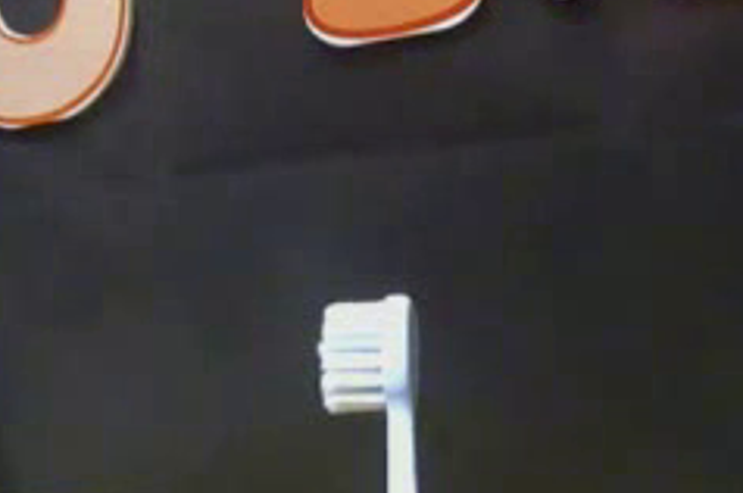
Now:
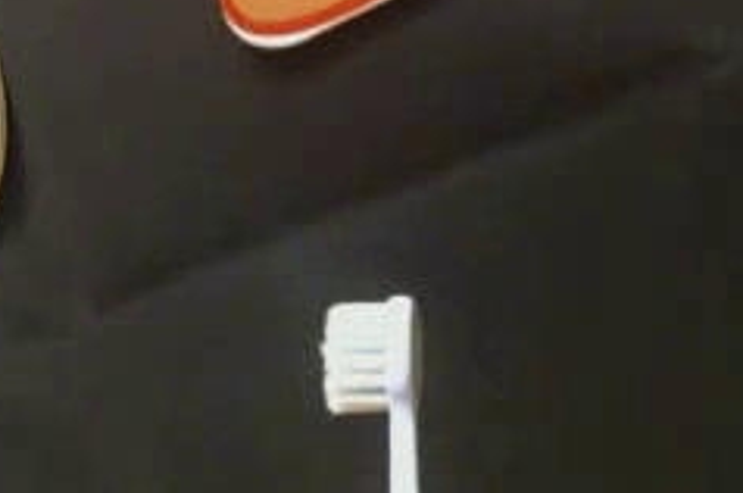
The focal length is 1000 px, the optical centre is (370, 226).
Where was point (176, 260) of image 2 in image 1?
[236, 161]
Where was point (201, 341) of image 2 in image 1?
[240, 217]
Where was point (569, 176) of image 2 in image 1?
[497, 172]
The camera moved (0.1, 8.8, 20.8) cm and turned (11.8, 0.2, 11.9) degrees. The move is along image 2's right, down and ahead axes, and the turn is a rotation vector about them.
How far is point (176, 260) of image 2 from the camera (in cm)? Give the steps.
Match in image 1: (236, 161)
Lens distortion: too large to triangulate
Estimated depth ≈ 44.3 cm
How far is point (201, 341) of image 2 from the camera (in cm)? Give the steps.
Match in image 1: (240, 217)
Lens distortion: too large to triangulate
Estimated depth ≈ 44.4 cm
